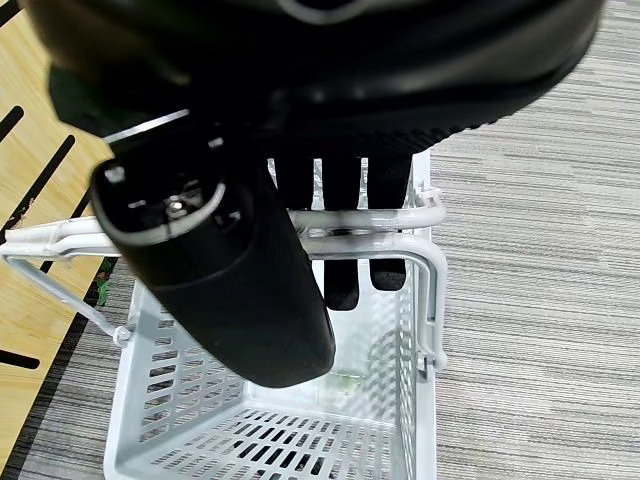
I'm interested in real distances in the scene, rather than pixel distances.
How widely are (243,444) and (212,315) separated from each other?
0.313 meters

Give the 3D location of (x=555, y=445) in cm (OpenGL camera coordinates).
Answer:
(42.1, -34.9, -53.2)

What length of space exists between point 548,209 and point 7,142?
1121 mm

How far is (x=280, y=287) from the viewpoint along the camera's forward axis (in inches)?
2.52

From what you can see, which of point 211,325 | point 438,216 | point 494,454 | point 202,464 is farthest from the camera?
point 494,454

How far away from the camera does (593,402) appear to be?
0.563 m

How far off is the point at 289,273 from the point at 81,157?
0.673 metres

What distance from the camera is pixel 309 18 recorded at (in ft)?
0.139

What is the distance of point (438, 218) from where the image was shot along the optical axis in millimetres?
99

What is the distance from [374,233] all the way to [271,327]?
43 mm

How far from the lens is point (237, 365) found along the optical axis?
0.249 feet

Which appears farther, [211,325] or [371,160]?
[371,160]

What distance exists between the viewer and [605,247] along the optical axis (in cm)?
73.3

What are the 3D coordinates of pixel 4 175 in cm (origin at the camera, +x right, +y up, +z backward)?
(-44.9, 10.6, -42.2)

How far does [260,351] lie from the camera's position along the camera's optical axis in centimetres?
7.2

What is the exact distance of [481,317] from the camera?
25.99 inches

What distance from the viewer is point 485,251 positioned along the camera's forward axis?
744mm

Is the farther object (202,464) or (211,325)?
(202,464)

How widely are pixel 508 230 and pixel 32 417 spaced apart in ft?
3.682

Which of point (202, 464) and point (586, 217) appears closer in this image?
point (202, 464)

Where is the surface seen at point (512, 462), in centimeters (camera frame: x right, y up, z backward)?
(33.8, -37.2, -52.4)

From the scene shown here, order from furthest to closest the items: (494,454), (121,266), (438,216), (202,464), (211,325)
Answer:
1. (121,266)
2. (494,454)
3. (202,464)
4. (438,216)
5. (211,325)
